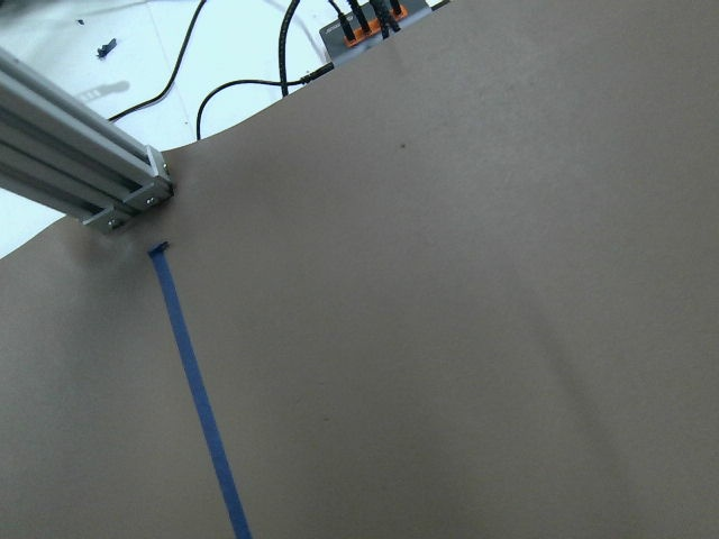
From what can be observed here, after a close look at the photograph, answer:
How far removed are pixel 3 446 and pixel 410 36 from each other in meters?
0.41

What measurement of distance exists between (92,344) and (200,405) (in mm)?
97

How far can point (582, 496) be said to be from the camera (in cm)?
26.8

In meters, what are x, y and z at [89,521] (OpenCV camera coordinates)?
(-0.177, 0.165, 0.337)

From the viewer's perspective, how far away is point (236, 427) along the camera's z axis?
0.33 metres

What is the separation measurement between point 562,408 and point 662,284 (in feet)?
0.28

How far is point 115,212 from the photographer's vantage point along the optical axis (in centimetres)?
36.0

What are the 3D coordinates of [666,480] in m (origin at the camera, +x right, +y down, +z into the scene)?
(0.154, 0.107, 0.260)

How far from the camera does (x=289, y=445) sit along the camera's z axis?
0.31m

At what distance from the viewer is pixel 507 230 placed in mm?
309

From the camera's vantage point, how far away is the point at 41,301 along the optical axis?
38.5 cm

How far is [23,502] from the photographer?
352 millimetres

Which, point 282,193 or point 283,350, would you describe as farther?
point 282,193

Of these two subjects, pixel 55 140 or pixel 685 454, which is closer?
pixel 685 454

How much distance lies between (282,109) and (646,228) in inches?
9.70

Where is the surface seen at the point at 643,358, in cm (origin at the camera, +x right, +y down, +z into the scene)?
(15.0, 4.8, 27.6)

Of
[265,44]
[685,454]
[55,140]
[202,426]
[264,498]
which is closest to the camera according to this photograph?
[685,454]

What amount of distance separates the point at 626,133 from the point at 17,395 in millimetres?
443

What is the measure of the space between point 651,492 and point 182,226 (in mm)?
326

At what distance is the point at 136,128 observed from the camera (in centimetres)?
53.6

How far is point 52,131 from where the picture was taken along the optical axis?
0.28 metres

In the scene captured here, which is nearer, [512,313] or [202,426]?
[512,313]

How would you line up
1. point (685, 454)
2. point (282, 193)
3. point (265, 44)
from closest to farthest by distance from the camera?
point (685, 454)
point (282, 193)
point (265, 44)
